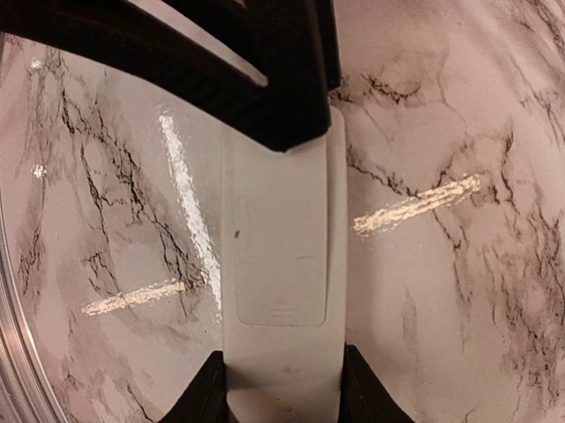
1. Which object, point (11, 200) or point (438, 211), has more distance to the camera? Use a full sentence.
In terms of distance to the camera, between point (11, 200) and point (438, 211) the larger belongs to point (11, 200).
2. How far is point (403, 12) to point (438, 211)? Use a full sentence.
Point (403, 12) and point (438, 211) sit about 8.0 centimeters from each other.
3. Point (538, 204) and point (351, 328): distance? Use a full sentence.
Measured point to point, point (538, 204) and point (351, 328) are 8.6 centimeters apart.
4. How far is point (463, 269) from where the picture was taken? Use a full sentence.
Point (463, 269) lies at roughly 9.0 centimeters from the camera.
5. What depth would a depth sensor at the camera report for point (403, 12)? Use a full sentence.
Point (403, 12) appears at a camera distance of 9.7 centimeters.
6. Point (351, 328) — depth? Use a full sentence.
The scene depth at point (351, 328) is 9.6 centimeters.
